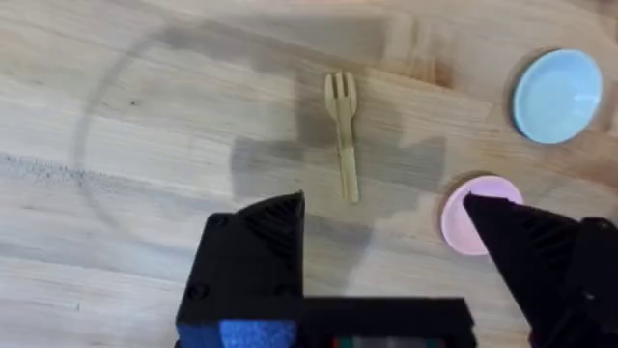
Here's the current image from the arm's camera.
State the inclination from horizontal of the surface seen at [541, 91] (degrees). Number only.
1
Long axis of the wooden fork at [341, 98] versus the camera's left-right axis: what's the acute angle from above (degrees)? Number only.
87
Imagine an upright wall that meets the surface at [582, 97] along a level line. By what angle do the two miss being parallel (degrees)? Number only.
69
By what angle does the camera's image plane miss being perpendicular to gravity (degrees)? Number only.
17
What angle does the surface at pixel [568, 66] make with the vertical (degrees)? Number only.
68
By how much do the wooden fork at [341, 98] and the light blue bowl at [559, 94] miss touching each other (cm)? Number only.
13.5
